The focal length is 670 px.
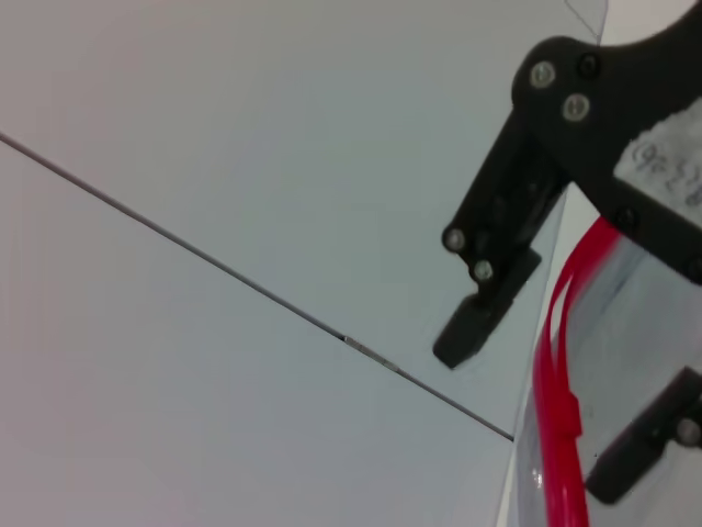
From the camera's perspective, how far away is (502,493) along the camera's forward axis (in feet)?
1.553

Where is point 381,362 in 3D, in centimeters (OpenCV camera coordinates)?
(2.4, 6.1, 42.4)

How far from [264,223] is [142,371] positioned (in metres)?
0.108

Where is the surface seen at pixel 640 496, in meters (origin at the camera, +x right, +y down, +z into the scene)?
(0.178, 0.139, 0.406)

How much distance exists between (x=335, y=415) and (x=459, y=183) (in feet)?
0.651

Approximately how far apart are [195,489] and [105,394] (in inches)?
2.64

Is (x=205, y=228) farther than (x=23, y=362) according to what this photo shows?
Yes

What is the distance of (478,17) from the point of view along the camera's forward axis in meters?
0.534

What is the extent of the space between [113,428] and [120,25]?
0.669 ft

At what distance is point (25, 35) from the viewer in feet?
1.050

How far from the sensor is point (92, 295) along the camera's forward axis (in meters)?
0.323

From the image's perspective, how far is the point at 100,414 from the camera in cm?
31.8

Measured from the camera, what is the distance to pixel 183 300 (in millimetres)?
350

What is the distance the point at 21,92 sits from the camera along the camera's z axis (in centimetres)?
31.5

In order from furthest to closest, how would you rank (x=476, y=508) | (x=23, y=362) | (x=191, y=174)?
(x=476, y=508)
(x=191, y=174)
(x=23, y=362)

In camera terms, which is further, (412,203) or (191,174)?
(412,203)

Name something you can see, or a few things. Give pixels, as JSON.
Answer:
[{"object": "zipper", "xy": [558, 363]}, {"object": "red document bag", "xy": [642, 351]}]

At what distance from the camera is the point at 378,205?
1.446ft
